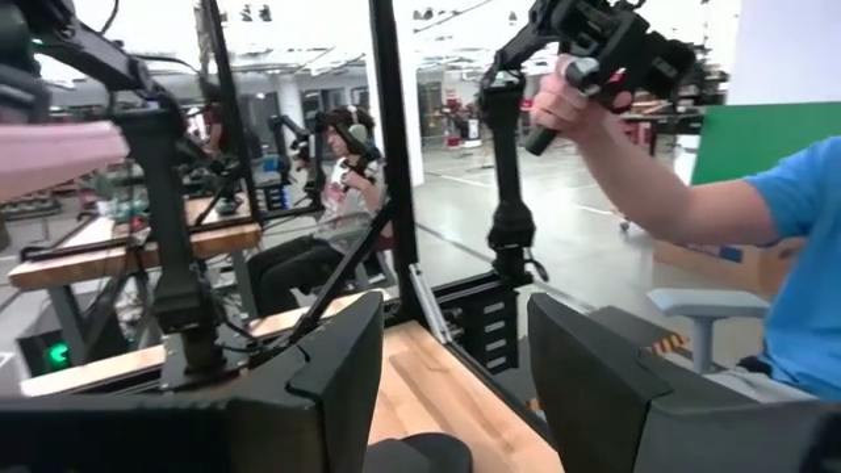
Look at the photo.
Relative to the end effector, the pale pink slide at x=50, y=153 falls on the left.
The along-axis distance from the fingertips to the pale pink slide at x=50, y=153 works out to 17.6 cm.
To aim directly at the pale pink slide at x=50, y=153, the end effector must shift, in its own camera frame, up.
